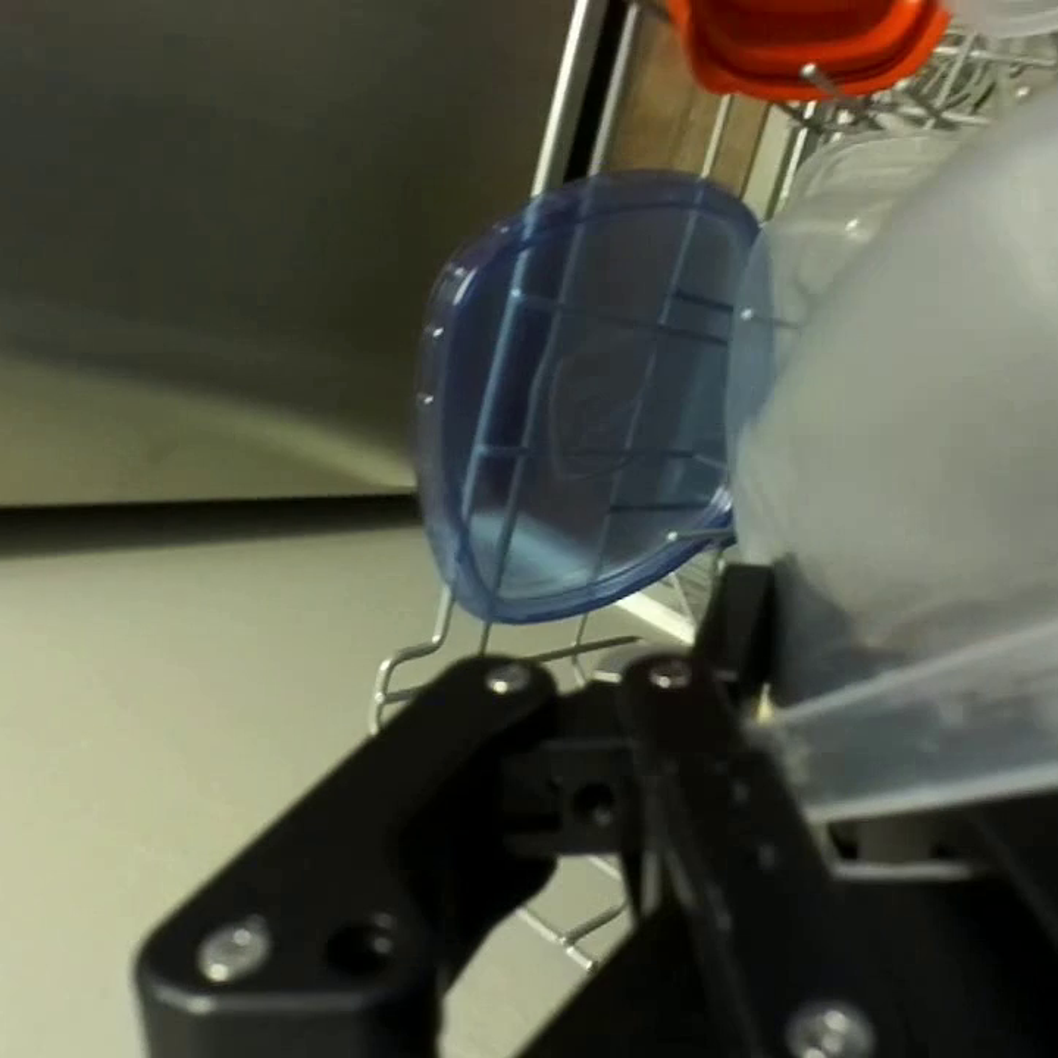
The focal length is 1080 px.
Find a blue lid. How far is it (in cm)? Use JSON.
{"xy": [579, 321], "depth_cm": 41.4}
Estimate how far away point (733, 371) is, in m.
0.46
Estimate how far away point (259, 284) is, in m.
0.89
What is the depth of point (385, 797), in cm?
10.4
